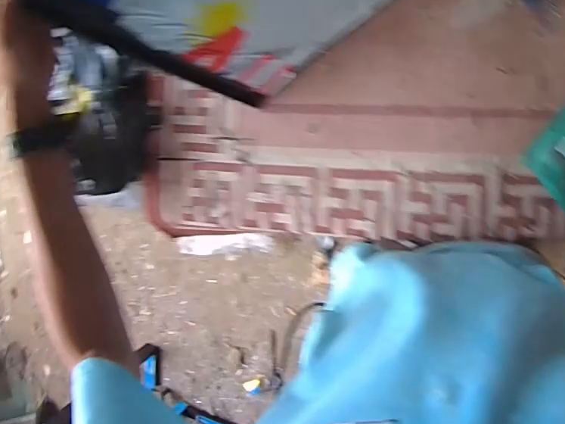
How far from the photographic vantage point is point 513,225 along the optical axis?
56.5 cm

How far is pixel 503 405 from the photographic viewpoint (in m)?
0.214

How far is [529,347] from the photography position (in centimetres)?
27.2

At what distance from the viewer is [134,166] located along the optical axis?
78.1 cm

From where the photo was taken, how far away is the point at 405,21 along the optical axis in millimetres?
598
